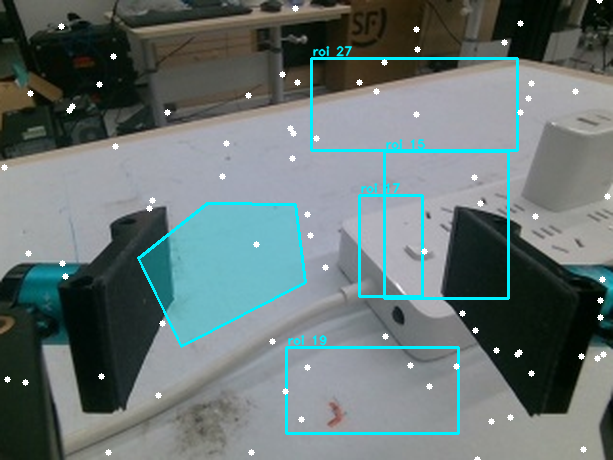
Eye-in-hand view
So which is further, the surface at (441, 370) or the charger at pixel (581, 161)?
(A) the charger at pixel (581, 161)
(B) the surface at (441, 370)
(A) the charger at pixel (581, 161)
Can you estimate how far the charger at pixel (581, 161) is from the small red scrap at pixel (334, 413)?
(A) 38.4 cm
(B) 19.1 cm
(B) 19.1 cm
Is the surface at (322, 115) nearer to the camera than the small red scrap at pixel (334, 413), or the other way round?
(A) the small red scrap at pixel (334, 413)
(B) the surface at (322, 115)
(A) the small red scrap at pixel (334, 413)
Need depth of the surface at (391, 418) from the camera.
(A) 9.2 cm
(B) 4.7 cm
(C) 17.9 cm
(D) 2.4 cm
(C) 17.9 cm
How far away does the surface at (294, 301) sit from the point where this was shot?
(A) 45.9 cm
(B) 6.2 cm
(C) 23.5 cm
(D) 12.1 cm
(C) 23.5 cm
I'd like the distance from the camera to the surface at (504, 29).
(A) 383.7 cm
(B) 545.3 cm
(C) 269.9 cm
(C) 269.9 cm
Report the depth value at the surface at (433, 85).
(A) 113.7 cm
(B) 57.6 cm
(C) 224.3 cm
(B) 57.6 cm
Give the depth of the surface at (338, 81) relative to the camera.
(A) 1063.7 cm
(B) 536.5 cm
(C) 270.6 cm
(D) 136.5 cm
(C) 270.6 cm
